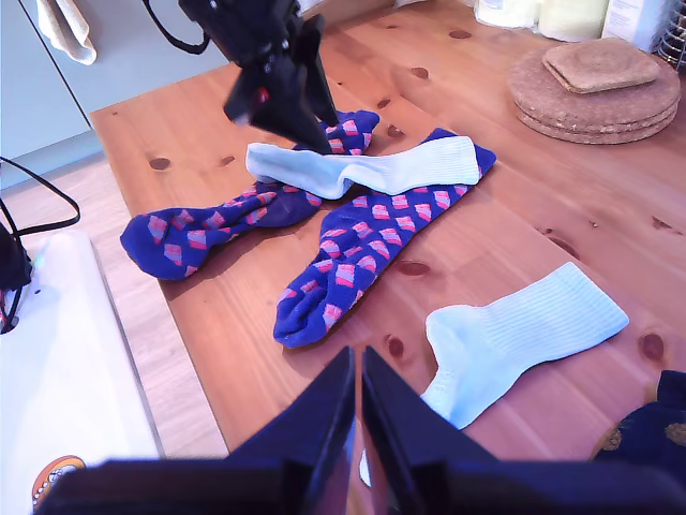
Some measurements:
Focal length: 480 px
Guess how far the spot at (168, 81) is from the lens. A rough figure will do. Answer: Around 212 cm.
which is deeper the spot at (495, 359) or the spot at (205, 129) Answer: The spot at (205, 129).
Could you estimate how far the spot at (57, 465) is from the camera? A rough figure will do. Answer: Around 32 cm.
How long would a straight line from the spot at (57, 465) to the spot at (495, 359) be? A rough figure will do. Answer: Around 30 cm.
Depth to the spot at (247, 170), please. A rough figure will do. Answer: Around 52 cm.
